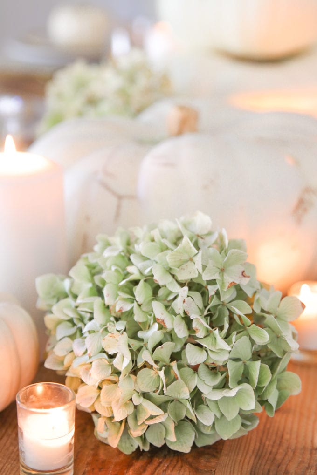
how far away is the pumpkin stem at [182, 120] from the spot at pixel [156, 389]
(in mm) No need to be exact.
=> approximately 372 mm
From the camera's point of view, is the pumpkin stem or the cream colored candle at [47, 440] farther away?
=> the pumpkin stem
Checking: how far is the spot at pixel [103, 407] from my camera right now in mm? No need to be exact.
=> approximately 730 mm
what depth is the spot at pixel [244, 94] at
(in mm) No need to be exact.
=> approximately 1306 mm
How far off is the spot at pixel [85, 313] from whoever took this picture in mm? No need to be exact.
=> approximately 783 mm
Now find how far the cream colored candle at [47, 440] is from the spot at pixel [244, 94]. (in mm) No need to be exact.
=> approximately 738 mm
